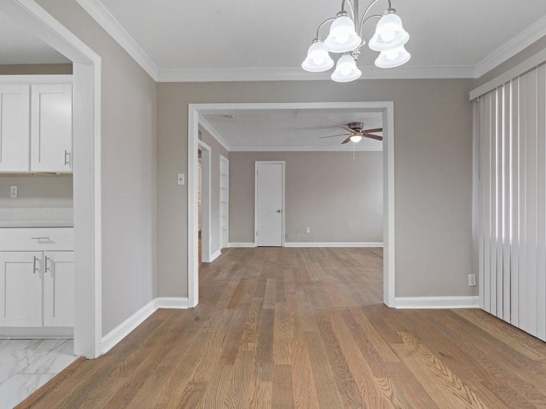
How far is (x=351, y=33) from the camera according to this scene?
147cm

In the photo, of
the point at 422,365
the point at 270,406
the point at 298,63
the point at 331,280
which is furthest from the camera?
the point at 331,280

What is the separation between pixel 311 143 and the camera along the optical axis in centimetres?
690

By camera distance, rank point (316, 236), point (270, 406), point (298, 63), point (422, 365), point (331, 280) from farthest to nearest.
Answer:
1. point (316, 236)
2. point (331, 280)
3. point (298, 63)
4. point (422, 365)
5. point (270, 406)

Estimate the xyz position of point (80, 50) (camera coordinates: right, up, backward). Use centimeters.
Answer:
(-126, 101, -195)

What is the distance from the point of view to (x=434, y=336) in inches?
95.9

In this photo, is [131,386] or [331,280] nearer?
[131,386]

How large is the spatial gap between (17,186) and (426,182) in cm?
395

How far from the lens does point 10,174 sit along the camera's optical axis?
2.67 meters

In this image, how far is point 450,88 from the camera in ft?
10.2

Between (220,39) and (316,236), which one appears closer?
(220,39)

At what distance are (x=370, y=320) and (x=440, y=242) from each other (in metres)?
1.14

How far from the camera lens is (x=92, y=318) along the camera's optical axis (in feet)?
6.82

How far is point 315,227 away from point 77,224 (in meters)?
5.78

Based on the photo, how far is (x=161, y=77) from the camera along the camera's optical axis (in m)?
3.13

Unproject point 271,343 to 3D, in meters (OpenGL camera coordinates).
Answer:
(-0.01, -1.07, -2.29)

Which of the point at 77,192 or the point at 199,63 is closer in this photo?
the point at 77,192

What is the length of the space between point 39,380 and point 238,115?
3.85 meters

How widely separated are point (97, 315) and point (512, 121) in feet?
12.1

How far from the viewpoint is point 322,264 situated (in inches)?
207

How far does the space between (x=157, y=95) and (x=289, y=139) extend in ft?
12.3

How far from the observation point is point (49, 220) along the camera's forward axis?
2673 millimetres

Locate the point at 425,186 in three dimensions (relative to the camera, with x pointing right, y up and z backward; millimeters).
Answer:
(1588, 186, -3117)
